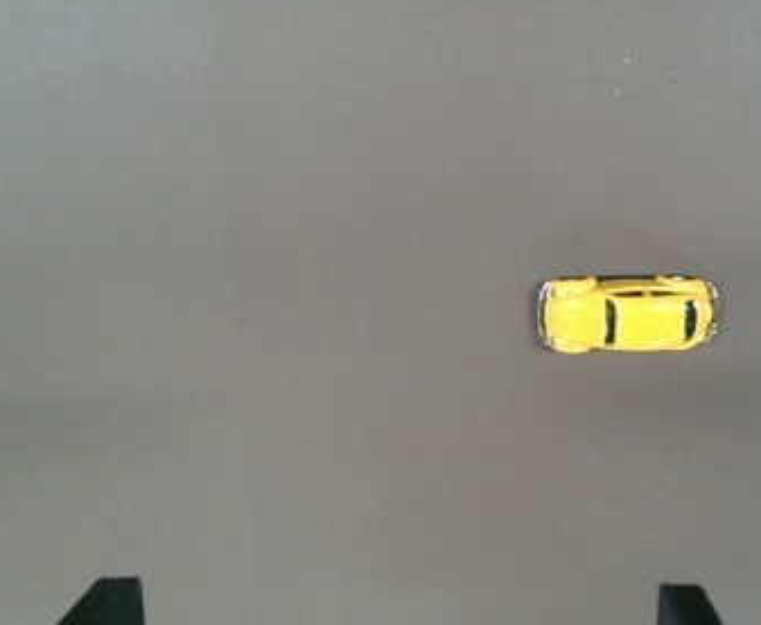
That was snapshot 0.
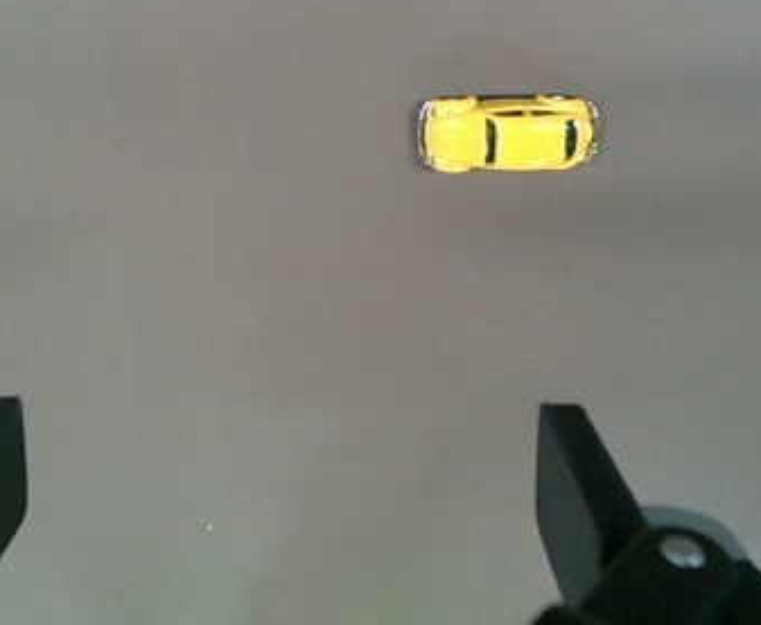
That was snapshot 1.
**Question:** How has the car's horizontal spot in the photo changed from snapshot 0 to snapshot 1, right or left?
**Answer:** left

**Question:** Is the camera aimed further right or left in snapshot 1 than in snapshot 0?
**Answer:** right

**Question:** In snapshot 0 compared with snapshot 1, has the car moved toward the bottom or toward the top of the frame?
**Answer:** toward the bottom

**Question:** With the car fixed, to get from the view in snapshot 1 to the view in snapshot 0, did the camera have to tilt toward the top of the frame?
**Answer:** yes

